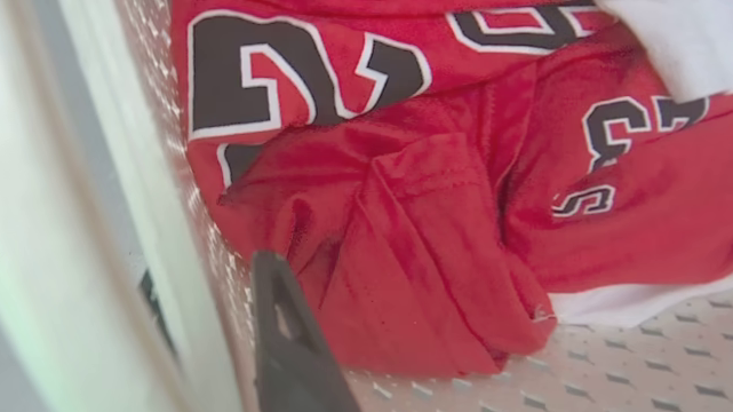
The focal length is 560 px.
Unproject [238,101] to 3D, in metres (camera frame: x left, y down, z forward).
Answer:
(0.048, -0.041, 0.212)

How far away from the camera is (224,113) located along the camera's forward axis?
0.211 m

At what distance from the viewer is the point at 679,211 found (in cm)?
24.3

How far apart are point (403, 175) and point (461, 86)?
42 mm

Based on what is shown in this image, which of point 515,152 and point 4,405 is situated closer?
point 515,152

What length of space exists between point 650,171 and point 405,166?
0.091m

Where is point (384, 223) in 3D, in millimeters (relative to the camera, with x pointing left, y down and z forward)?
(-7, 7, 230)

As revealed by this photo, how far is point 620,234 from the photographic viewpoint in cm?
24.2

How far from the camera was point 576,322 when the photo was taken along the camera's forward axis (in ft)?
0.823

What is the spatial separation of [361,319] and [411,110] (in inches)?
3.41

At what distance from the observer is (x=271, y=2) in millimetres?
219

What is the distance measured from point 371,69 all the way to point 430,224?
6.4 centimetres

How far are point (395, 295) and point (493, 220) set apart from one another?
0.051m

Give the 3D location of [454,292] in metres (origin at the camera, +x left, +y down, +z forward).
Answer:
(-0.033, 0.033, 0.229)

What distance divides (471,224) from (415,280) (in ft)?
0.105

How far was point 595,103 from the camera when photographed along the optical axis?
0.789 feet

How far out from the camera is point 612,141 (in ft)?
0.780

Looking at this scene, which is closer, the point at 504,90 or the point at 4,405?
the point at 504,90

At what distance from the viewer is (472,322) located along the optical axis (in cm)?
22.9

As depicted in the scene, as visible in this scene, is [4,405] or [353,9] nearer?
[353,9]

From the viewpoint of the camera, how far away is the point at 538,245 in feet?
0.792
